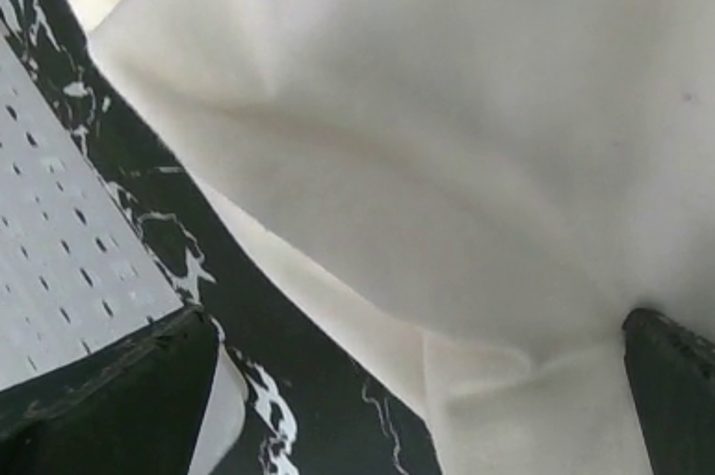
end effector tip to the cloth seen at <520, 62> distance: 58 millimetres.
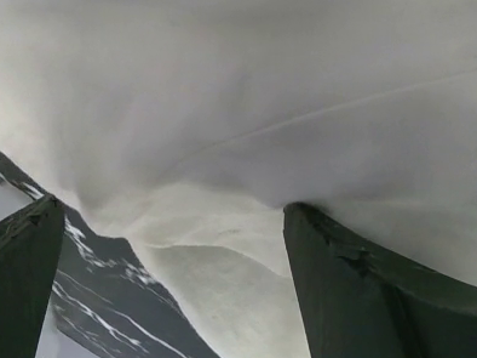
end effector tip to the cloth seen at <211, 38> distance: 57 millimetres.
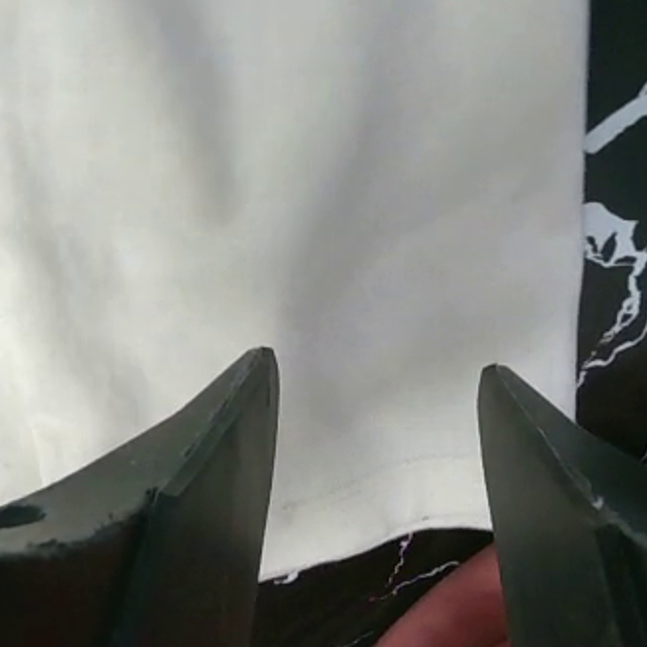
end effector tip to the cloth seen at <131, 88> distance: 69 millimetres.
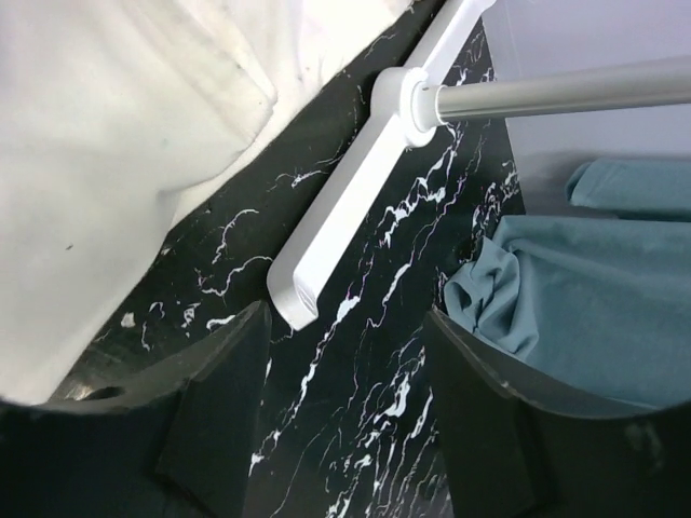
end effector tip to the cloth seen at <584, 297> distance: 416 millimetres.
